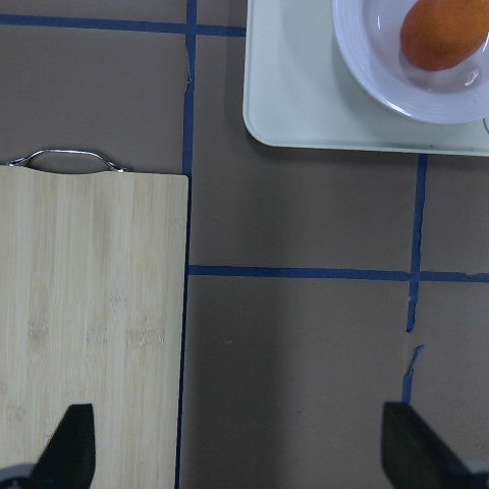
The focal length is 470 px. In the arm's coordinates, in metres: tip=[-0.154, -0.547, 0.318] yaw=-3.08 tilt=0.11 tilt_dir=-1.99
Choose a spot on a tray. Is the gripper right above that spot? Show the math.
Tray: pixel (304, 99)
Where the gripper would land: (196, 298)
Offset right in the picture ≈ 0.111 m
Offset up in the picture ≈ 0.197 m
Picture right, in the arm's axes = (cos(yaw), sin(yaw)) = (cos(-3.08), sin(-3.08)) = (-0.998, -0.062)
Picture up, in the arm's axes = (-sin(yaw), cos(yaw)) = (0.062, -0.998)
Move = offset right × picture right + offset up × picture up = 0.111 × (-0.998, -0.062) + 0.197 × (0.062, -0.998) = (-0.099, -0.203) m
New position = tip + move = (-0.154, -0.547) + (-0.099, -0.203) = (-0.253, -0.750) m
Length of the move = √((-0.099)² + (-0.203)²) = 0.226 m
Lined up (within 0.02 m)? 0.226 ≥ 0.02, so no
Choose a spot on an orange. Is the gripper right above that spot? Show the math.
Orange: pixel (442, 31)
Where the gripper would land: (196, 298)
Offset right in the picture ≈ 0.215 m
Offset up in the picture ≈ 0.234 m
Picture right, in the arm's axes = (cos(yaw), sin(yaw)) = (cos(-3.08), sin(-3.08)) = (-0.998, -0.062)
Picture up, in the arm's axes = (-sin(yaw), cos(yaw)) = (0.062, -0.998)
Move = offset right × picture right + offset up × picture up = 0.215 × (-0.998, -0.062) + 0.234 × (0.062, -0.998) = (-0.200, -0.247) m
New position = tip + move = (-0.154, -0.547) + (-0.200, -0.247) = (-0.354, -0.794) m
Length of the move = √((-0.200)² + (-0.247)²) = 0.318 m
Lined up (within 0.02 m)? 0.318 ≥ 0.02, so no
